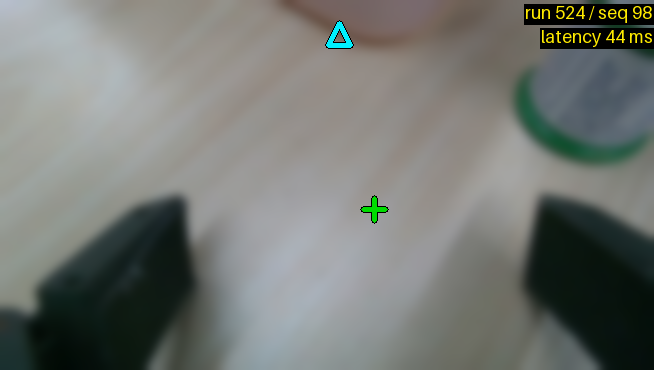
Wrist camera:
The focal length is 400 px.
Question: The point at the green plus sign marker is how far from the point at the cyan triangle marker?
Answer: 6.9 centimetres

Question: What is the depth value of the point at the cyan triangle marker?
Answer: 14.4 centimetres

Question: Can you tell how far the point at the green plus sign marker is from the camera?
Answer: 11.2 centimetres

